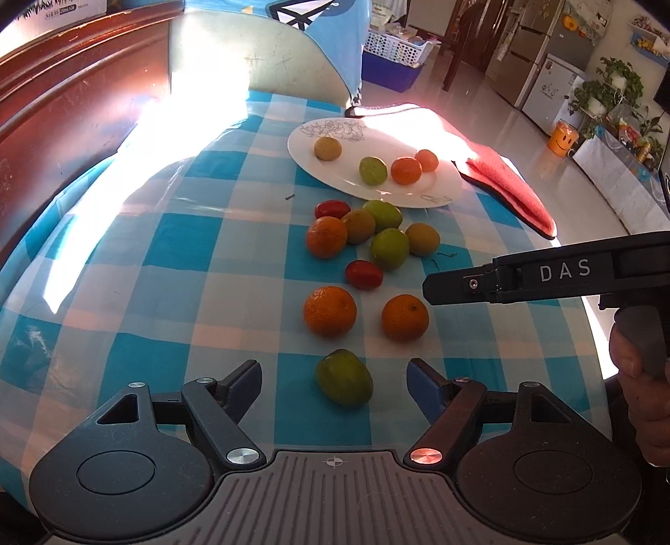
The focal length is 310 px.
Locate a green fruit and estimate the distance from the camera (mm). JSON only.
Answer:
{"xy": [344, 377], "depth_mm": 158}

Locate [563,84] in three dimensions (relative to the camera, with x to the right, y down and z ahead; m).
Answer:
(1.928, -1.740, 1.680)

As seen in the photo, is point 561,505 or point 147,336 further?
point 147,336

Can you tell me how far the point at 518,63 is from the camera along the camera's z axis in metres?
2.15

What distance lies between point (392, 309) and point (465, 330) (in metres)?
0.07

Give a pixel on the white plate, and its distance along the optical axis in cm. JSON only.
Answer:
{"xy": [310, 138], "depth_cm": 34.1}

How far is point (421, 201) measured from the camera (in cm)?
29.3

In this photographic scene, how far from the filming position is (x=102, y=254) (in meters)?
0.21

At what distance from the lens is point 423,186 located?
1.069 ft

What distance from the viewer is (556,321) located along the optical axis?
0.26 metres

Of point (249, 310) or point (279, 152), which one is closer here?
point (249, 310)

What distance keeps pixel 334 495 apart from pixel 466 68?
14.617 ft

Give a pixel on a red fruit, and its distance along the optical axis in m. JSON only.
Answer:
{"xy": [363, 274], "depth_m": 0.224}

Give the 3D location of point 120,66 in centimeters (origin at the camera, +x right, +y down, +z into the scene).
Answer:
(-26.4, -27.3, 23.9)

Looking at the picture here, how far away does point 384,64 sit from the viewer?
148.7 cm

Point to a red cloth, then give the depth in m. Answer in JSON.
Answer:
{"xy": [507, 185], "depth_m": 0.347}

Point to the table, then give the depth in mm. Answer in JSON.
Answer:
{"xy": [189, 268], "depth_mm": 215}

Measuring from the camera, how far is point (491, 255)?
0.957 ft

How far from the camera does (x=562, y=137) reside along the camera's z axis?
168.8cm

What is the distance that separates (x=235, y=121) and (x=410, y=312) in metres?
0.35

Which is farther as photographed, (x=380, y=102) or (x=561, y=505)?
(x=380, y=102)

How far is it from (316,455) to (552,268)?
0.353 feet
